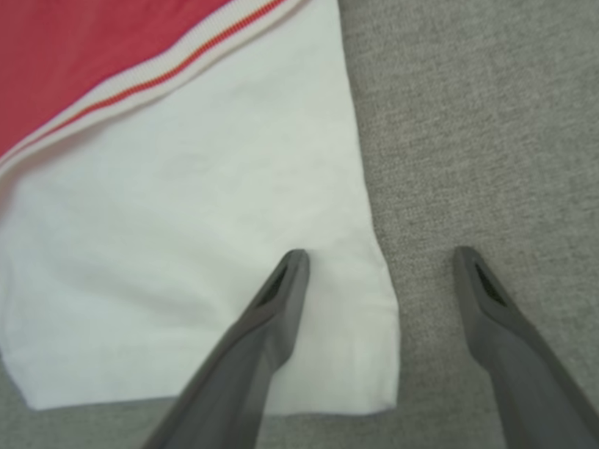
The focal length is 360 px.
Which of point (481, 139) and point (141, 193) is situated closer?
point (481, 139)

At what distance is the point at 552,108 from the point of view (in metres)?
0.08

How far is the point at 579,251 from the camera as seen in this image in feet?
0.25

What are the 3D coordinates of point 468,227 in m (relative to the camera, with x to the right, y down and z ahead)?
(0.043, 0.001, 0.087)

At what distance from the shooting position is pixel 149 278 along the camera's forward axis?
11.8cm

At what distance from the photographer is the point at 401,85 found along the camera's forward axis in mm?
101

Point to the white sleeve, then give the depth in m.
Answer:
[175,188], 0.121 m

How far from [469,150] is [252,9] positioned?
0.08 metres

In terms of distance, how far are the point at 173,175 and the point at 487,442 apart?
11.6 cm

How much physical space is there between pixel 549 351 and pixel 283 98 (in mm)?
94

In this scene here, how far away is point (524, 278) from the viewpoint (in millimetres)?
80

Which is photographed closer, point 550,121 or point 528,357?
point 528,357

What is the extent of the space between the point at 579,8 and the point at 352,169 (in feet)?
0.25

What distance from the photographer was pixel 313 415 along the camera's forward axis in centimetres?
9.8

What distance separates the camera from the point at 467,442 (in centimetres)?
8.3

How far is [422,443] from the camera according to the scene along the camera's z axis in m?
0.09

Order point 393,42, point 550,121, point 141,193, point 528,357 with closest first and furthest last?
point 528,357
point 550,121
point 393,42
point 141,193

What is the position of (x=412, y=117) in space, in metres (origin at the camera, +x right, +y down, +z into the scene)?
(0.032, -0.030, 0.098)
